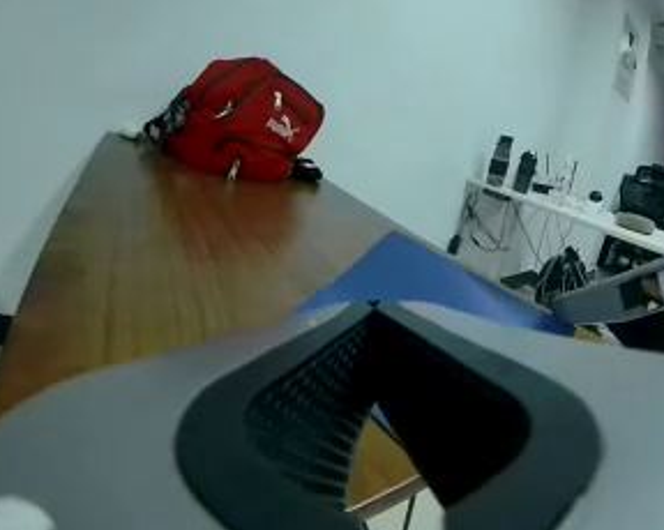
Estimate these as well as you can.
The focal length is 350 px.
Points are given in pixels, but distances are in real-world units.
distance from pixel [425, 199] to pixel [651, 275] ... 1.35 metres
farther object (pixel [171, 303] | pixel [632, 190]) ... Pixel [632, 190]
pixel [139, 376] / pixel [579, 47] distance ... 2.69 metres
